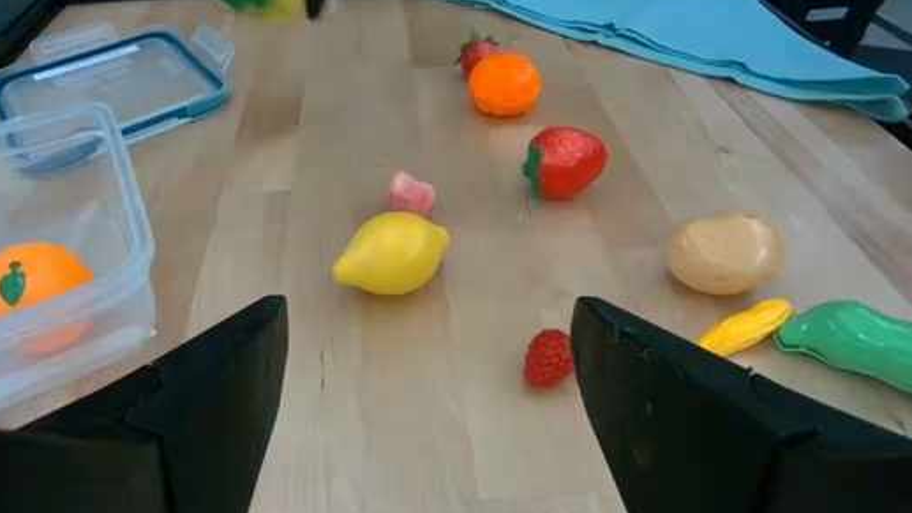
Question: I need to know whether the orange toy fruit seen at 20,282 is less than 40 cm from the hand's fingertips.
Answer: yes

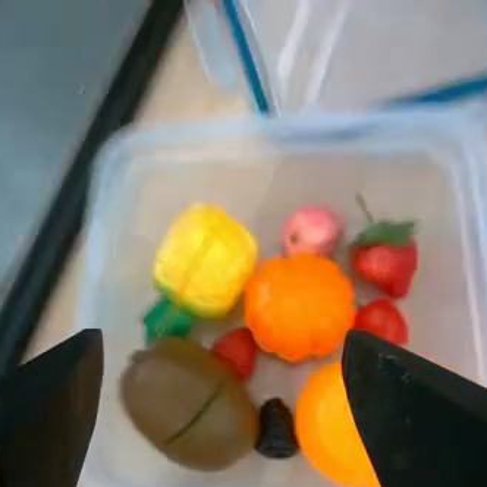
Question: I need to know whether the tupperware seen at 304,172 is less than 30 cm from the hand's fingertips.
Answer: yes

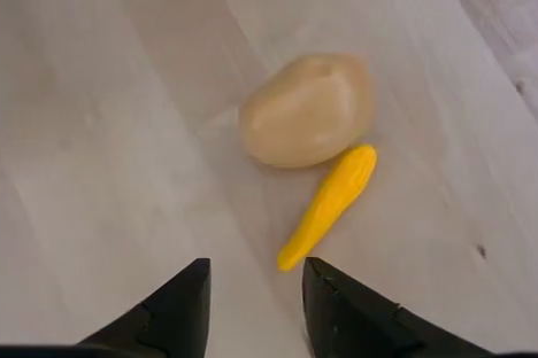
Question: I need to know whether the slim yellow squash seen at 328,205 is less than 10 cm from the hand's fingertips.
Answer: yes

